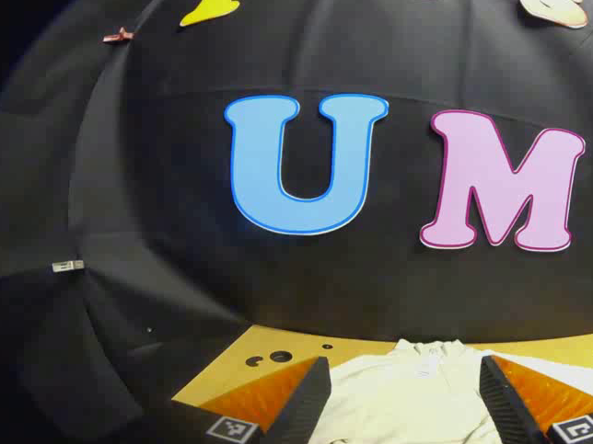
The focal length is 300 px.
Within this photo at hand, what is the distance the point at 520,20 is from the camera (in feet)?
1.212

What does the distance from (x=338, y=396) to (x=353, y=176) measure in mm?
492

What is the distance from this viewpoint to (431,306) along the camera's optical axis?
1.958 feet

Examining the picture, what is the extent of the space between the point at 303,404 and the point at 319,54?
2.150 ft

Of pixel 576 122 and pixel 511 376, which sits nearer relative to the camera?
pixel 511 376

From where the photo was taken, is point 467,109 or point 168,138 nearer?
point 467,109

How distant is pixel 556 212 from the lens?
1.413 ft

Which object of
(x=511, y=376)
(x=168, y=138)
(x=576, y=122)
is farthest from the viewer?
(x=168, y=138)

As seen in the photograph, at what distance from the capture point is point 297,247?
2.121 ft

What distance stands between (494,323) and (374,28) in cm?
84.1

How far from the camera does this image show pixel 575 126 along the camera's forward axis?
0.384 meters

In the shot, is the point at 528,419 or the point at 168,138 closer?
the point at 528,419

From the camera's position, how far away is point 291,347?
69.3 cm

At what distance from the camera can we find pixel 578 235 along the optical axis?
1.393 feet

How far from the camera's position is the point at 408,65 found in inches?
19.27

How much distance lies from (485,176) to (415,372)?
499 millimetres

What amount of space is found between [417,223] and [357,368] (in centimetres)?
38.6

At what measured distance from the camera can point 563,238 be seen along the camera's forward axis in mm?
437

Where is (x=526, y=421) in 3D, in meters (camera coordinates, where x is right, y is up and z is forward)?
(0.071, -0.084, 0.057)

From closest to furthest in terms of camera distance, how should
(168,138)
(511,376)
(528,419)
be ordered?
(528,419) → (511,376) → (168,138)

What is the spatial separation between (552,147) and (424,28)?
40.5 cm

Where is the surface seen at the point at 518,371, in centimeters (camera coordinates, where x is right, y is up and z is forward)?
(10.0, -8.6, 9.5)

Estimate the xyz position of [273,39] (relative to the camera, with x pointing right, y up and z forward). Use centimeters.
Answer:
(-9.8, 46.5, 56.5)
